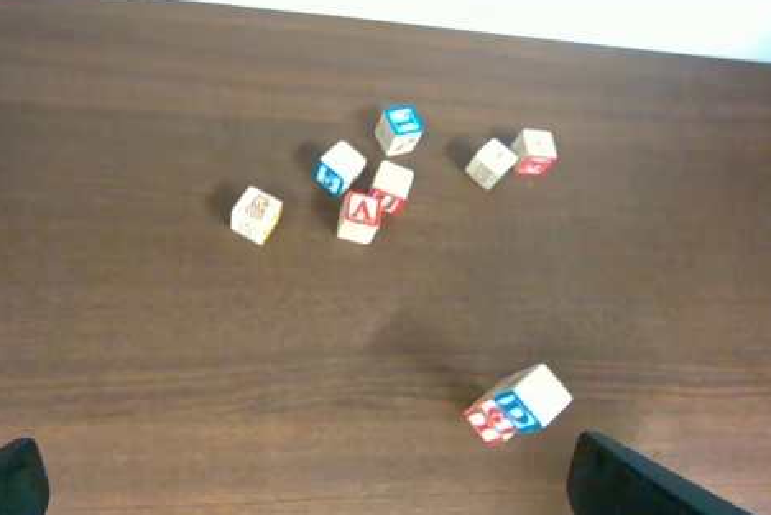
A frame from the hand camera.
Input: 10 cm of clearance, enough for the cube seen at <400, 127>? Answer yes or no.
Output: yes
